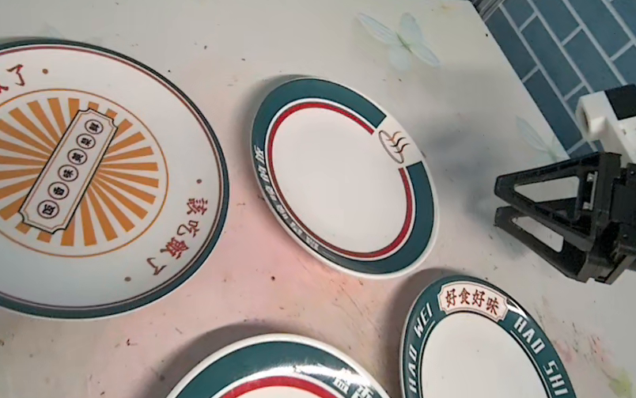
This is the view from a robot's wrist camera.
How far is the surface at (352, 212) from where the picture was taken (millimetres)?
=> around 451 millimetres
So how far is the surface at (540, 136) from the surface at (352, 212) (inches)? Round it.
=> around 14 inches
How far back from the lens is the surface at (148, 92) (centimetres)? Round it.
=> around 39 centimetres
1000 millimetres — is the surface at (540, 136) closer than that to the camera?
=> yep
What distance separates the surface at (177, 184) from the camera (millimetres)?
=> around 374 millimetres
